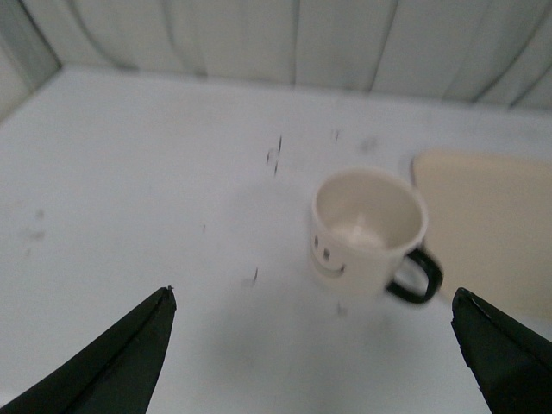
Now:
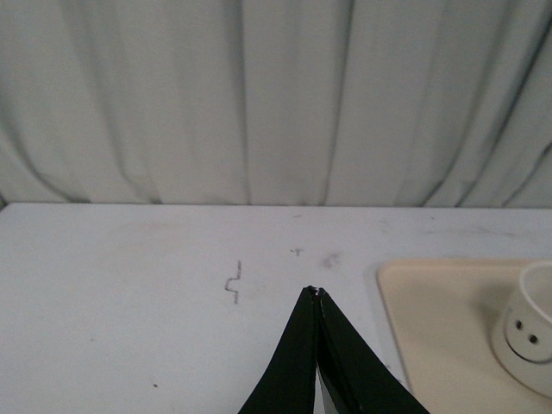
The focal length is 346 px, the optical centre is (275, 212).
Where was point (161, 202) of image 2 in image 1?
[207, 73]
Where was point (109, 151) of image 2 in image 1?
[158, 13]
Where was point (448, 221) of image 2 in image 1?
[496, 119]
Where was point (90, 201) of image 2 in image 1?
[138, 68]
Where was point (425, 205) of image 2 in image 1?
[478, 100]
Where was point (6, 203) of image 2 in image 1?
[60, 64]
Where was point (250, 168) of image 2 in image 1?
[299, 43]
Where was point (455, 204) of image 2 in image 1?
[510, 102]
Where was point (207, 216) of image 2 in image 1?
[251, 93]
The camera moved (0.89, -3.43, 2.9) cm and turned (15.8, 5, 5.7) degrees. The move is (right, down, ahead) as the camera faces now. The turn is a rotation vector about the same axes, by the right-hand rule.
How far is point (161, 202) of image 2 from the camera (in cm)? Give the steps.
In image 1: (207, 73)
Lens distortion: small
With the camera's turn undone = (207, 73) rotated by (-15.8, -5, -5.7) degrees = (172, 182)
Disparity in y = 182 - 202 = -20 px
Pixels from centre = 182 - 212 = -30 px
Depth = (focal length * move down - pixels from centre * move ahead) / disparity = (346 * (-3.43) - (-30) * 2.9) / (-20) = (-1186.78 - (-87)) / (-20) = -1099.78 / (-20) = 55.0 cm
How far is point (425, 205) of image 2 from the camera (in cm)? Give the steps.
In image 1: (478, 100)
Lens distortion: small
With the camera's turn undone = (478, 100) rotated by (-15.8, -5, -5.7) degrees = (424, 185)
Disparity in y = 185 - 205 = -20 px
Pixels from centre = 185 - 212 = -27 px
Depth = (focal length * move down - pixels from centre * move ahead) / disparity = (346 * (-3.43) - (-27) * 2.9) / (-20) = (-1186.78 - (-78.3)) / (-20) = -1108.48 / (-20) = 55.4 cm
